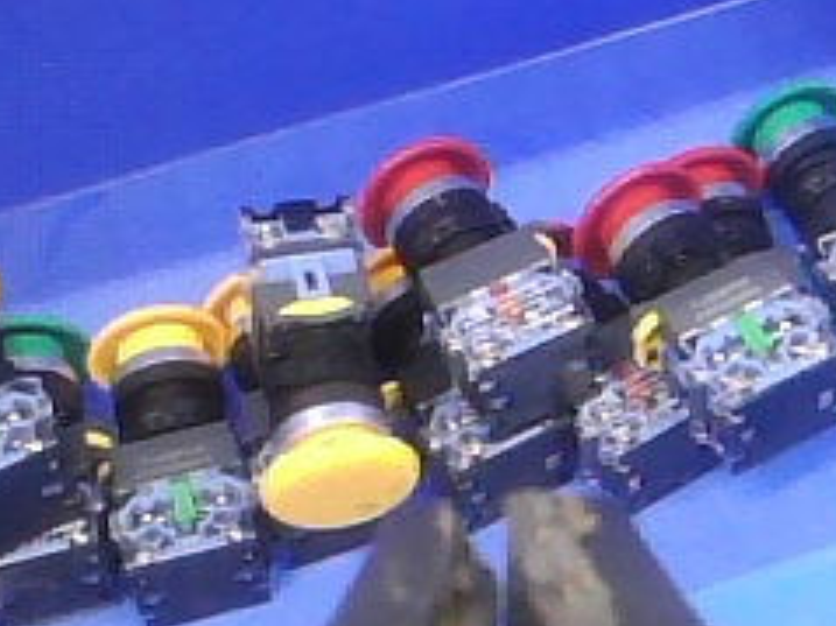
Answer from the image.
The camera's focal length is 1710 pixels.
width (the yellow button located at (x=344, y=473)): 3.8 cm
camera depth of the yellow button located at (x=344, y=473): 40.1 cm
